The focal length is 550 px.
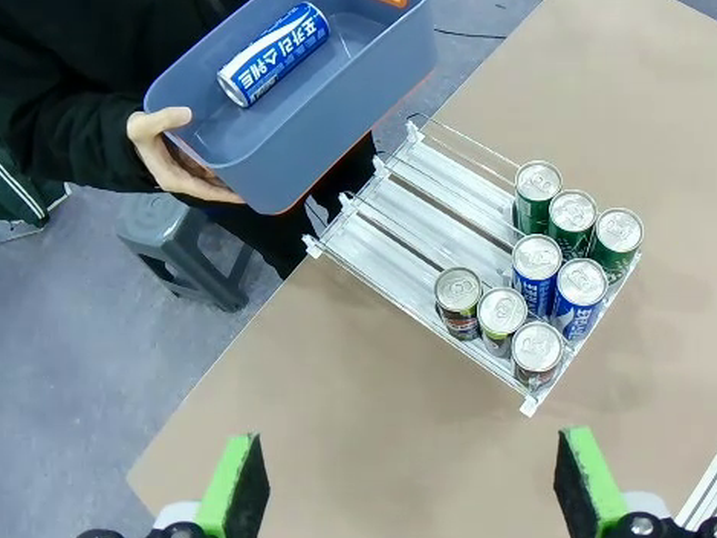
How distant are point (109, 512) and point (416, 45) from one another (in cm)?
177.5

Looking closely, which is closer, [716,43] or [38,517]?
[716,43]

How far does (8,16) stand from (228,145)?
0.310 m

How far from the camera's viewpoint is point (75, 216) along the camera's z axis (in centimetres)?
219.4

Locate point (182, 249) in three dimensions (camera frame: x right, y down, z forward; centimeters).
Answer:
(-50.3, -5.4, 151.9)

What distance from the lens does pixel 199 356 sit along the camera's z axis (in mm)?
1783

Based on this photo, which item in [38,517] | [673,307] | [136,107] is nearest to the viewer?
[136,107]

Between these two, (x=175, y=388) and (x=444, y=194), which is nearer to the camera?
(x=444, y=194)

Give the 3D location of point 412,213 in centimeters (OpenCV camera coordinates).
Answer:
(7.3, -7.7, 75.3)

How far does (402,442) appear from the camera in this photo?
642 mm

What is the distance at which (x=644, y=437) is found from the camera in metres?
0.566

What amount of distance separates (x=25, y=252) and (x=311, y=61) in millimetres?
2171

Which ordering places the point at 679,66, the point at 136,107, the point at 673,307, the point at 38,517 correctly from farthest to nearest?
the point at 38,517, the point at 679,66, the point at 673,307, the point at 136,107

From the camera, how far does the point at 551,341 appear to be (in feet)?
1.703

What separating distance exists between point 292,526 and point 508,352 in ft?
1.127

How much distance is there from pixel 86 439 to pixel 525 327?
1.773 meters

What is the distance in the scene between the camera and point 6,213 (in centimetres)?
191.9

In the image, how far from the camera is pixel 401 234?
745mm

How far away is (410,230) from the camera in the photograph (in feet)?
2.441

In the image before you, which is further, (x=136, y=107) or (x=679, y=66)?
(x=679, y=66)

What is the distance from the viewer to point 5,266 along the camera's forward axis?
86.94 inches

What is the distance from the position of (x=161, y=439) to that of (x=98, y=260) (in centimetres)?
156.3

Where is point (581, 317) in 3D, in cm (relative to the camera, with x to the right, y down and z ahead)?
(23.2, 5.1, 53.9)
